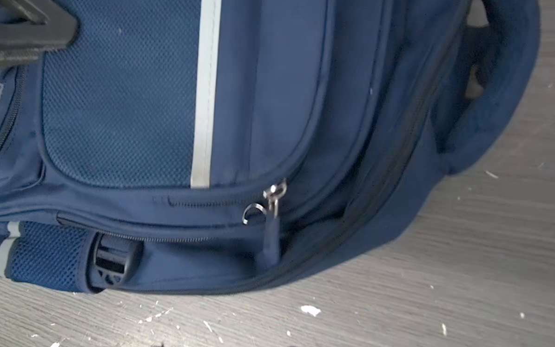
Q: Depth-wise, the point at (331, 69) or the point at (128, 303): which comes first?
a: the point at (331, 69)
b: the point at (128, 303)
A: a
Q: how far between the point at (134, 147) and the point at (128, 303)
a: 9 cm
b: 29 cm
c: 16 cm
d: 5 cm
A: c
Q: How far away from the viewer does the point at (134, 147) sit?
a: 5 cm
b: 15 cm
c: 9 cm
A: b
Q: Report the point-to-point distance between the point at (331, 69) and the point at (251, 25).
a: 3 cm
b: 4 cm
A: b
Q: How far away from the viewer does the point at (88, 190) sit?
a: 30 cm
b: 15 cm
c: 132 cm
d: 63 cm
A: b
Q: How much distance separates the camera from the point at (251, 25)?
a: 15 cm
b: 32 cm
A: a
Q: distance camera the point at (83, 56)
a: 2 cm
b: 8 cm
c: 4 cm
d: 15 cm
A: d
